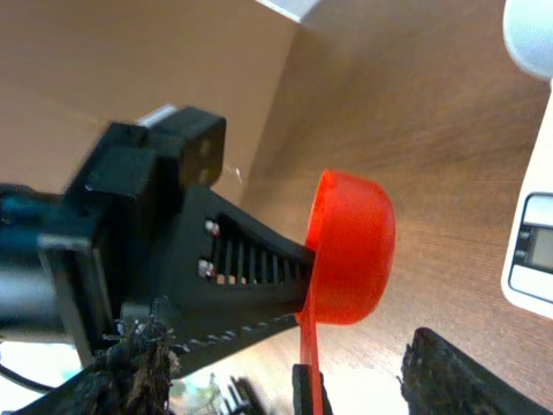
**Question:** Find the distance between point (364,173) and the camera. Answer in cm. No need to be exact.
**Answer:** 42 cm.

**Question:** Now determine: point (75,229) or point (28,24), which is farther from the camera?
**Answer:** Point (28,24).

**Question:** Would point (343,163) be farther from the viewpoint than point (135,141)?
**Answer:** Yes.

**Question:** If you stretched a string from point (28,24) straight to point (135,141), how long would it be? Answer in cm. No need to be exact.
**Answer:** 85 cm.

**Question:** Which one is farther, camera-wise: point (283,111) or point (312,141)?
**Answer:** Point (283,111).

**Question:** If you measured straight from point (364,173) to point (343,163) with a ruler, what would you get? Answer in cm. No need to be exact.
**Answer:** 6 cm.

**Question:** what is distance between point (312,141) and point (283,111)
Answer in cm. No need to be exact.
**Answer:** 23 cm.

